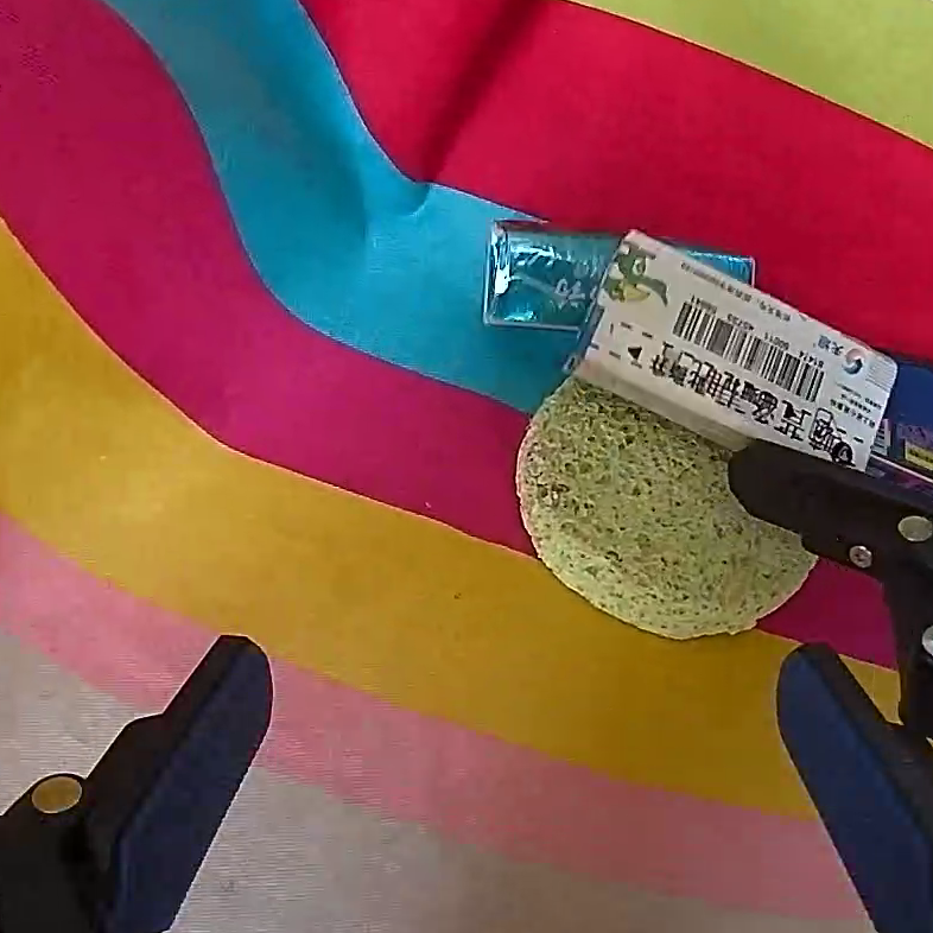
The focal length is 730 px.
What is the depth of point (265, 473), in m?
0.17
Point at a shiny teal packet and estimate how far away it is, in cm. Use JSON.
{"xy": [543, 273], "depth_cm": 18.4}
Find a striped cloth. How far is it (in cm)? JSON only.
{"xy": [68, 91], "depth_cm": 9.1}
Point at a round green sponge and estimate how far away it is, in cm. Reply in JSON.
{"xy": [628, 509], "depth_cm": 16.2}
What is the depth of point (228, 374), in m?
0.17
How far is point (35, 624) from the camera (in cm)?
12.6
